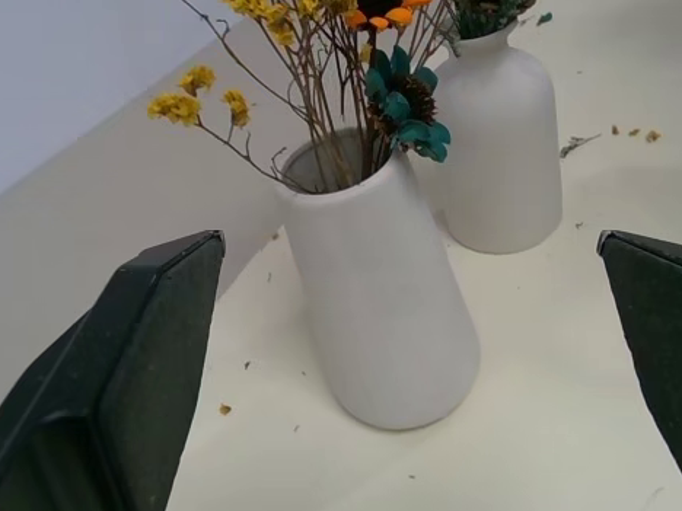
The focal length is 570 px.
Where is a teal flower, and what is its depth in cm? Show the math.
Position in the image: (401, 98)
Edges: (393, 50), (417, 151)
Apparent size = sqrt((417 - 393)^2 + (151 - 50)^2) = 104 px
Actual size ≈ 3.8 cm
Distance = focal length * actual size / apparent size = 570 * 3.8 / 104 = 20.8 cm
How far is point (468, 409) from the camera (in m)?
0.285
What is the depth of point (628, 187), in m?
0.379
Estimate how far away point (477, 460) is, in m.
0.264
